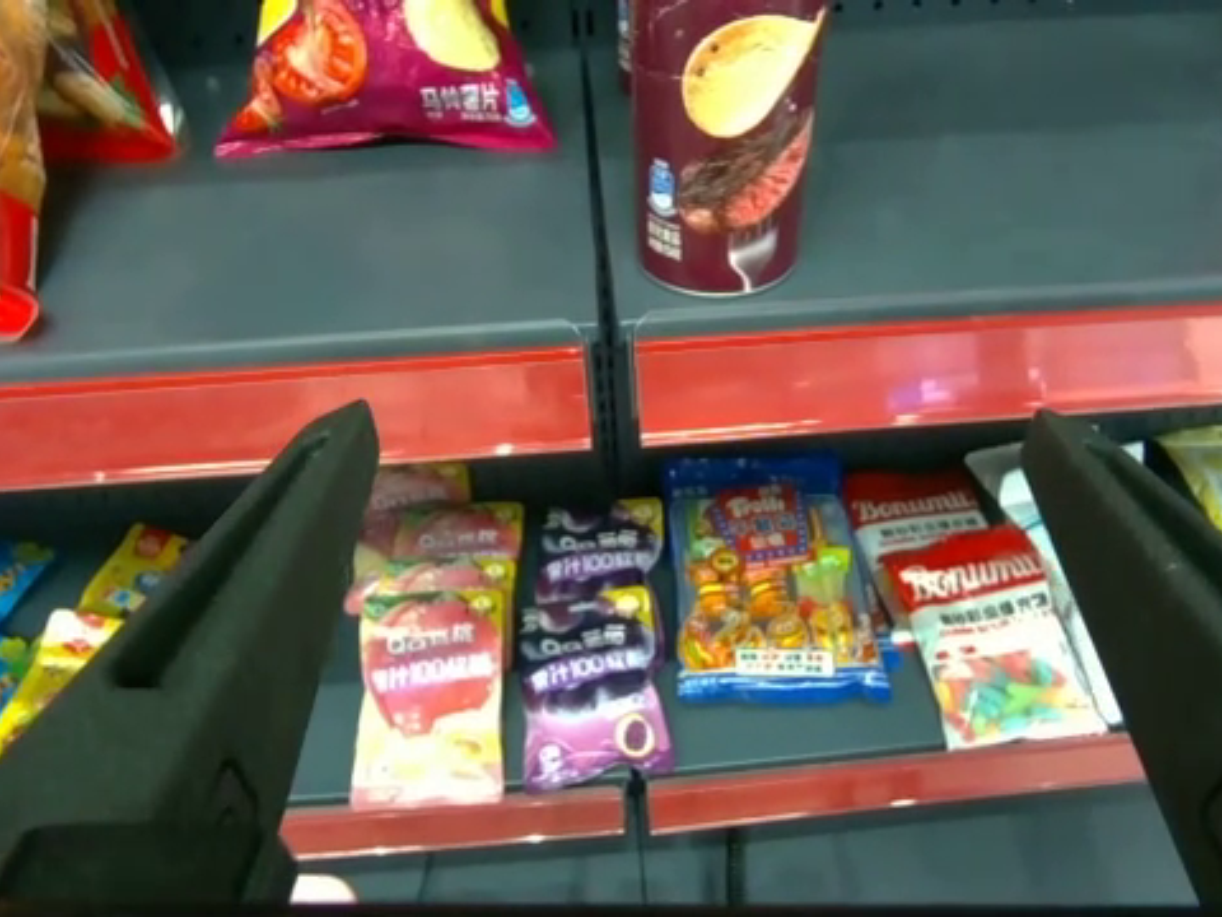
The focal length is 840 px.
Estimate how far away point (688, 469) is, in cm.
76.3
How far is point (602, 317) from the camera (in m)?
0.327
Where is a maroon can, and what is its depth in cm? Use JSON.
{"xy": [726, 52], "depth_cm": 26.2}
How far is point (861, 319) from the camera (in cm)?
31.3
